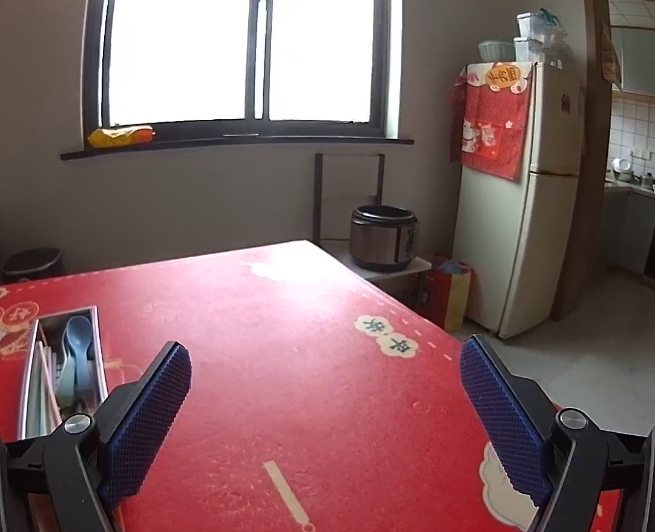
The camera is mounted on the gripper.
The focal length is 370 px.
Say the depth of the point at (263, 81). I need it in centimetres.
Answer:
Roughly 144.9 cm.
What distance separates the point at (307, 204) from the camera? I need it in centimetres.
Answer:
163.1 cm or so.
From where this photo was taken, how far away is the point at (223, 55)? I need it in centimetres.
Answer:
I'd say 134.8 cm.
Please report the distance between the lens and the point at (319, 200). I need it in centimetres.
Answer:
164.1 cm or so.
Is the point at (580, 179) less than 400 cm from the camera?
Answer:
yep
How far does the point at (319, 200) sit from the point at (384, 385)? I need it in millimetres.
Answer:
Close to 1320 mm.
